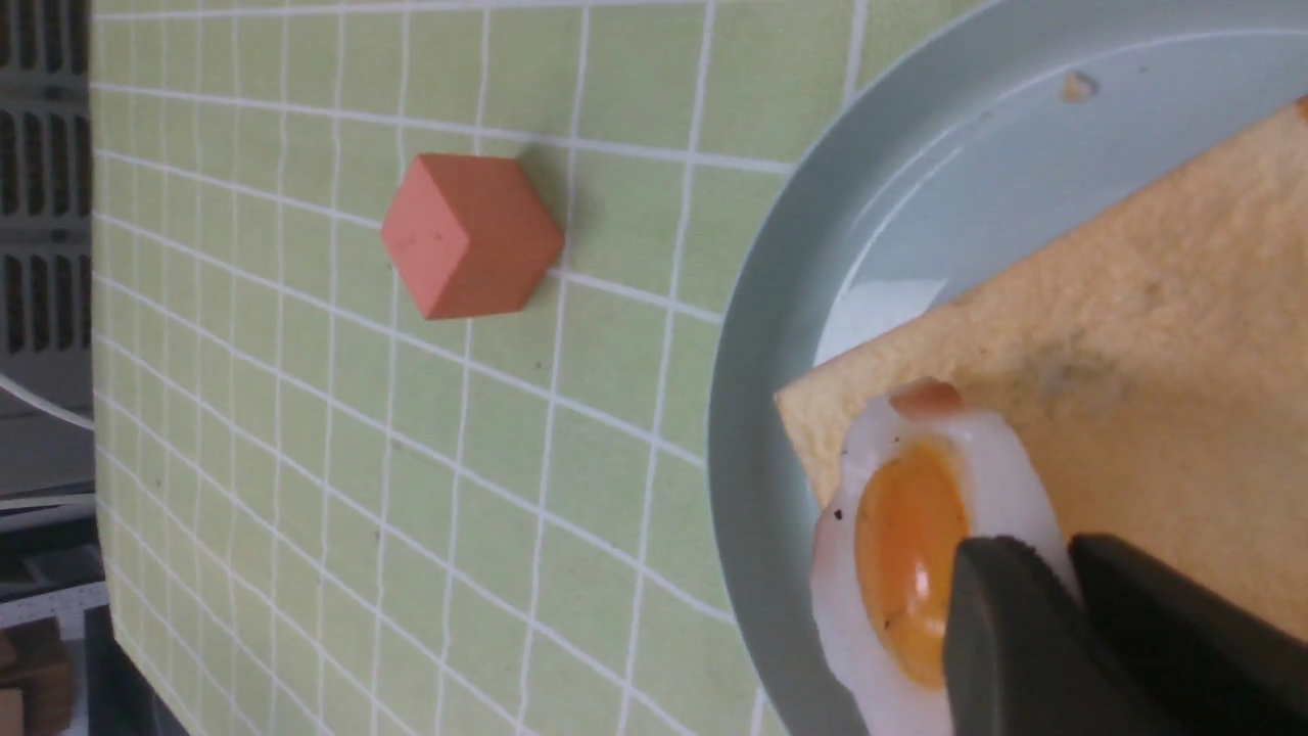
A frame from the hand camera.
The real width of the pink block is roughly 6 cm.
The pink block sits 27 cm from the camera.
